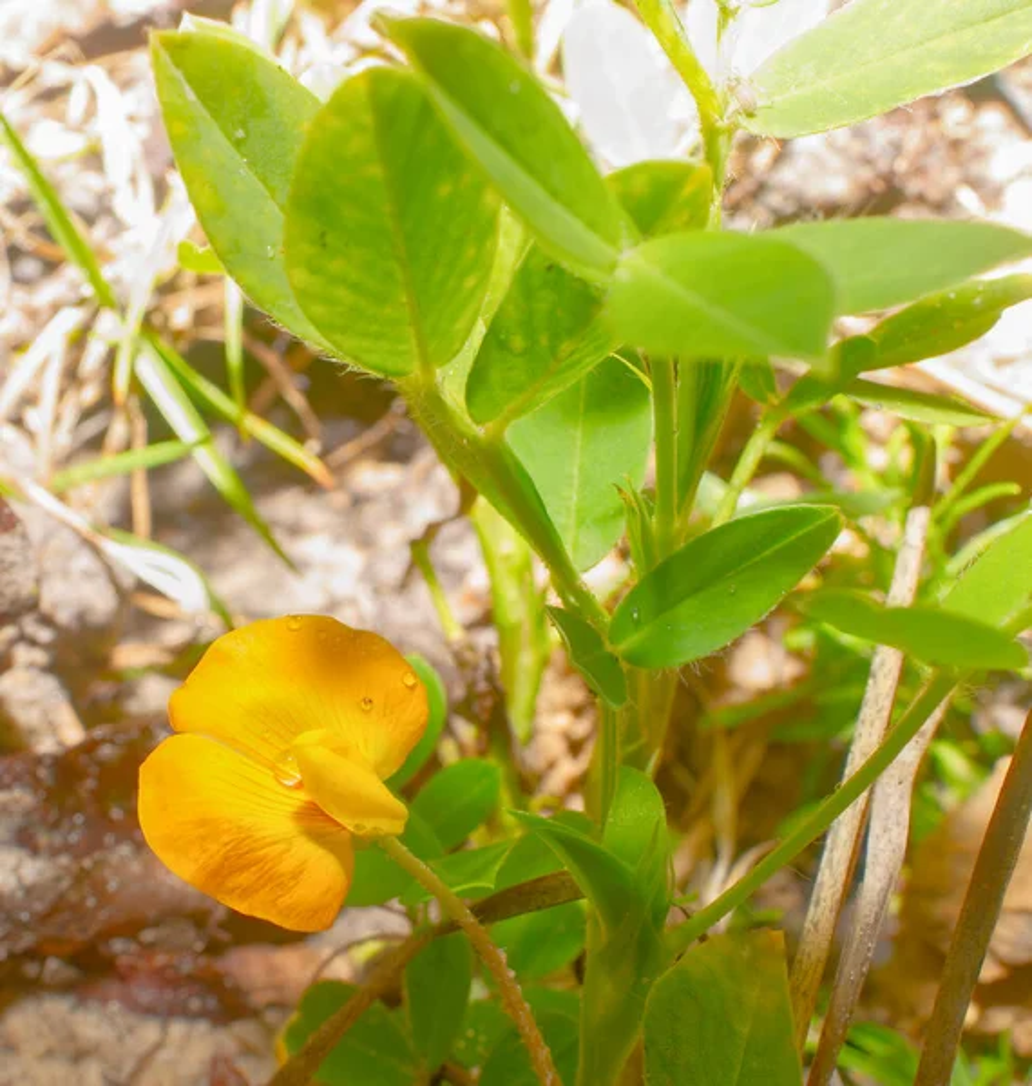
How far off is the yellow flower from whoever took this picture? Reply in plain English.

Close to 97 mm.

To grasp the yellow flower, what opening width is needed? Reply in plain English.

16 mm or so.

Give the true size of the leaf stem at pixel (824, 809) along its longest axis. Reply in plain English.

It's about 23 mm long.

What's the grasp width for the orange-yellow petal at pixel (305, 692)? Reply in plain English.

Approximately 10 mm.

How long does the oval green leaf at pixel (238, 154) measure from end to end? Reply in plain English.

Maybe 18 mm.

